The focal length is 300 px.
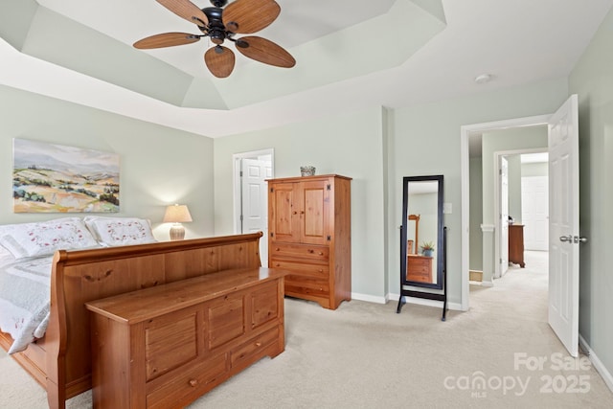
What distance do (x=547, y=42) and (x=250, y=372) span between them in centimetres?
340

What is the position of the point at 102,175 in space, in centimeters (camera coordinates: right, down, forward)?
(-263, -37, 391)

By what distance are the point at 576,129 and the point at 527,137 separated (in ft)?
8.49

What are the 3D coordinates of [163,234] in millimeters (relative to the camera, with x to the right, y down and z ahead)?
(-2193, 455, 4656)

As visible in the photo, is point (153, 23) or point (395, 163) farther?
point (395, 163)

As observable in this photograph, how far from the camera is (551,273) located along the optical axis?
291 centimetres

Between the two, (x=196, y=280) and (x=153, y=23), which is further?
(x=153, y=23)

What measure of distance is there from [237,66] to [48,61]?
68.6 inches

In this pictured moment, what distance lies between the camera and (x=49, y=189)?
3.46 m

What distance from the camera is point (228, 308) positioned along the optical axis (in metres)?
2.03

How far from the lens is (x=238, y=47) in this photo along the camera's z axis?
225 cm

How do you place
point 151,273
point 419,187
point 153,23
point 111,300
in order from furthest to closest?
point 419,187, point 153,23, point 151,273, point 111,300

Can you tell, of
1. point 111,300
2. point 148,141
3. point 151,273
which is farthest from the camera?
point 148,141

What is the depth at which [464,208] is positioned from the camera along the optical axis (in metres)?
3.47

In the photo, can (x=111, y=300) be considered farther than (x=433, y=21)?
No

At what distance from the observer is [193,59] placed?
339cm

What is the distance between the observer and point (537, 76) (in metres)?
2.98

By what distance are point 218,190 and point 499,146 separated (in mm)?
4652

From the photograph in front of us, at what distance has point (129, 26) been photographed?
280 centimetres

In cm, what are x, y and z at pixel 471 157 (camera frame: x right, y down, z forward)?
(312, -89, 574)

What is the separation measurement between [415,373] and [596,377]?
121cm

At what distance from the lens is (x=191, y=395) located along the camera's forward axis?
5.85 ft

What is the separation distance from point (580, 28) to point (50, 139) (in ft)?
16.8
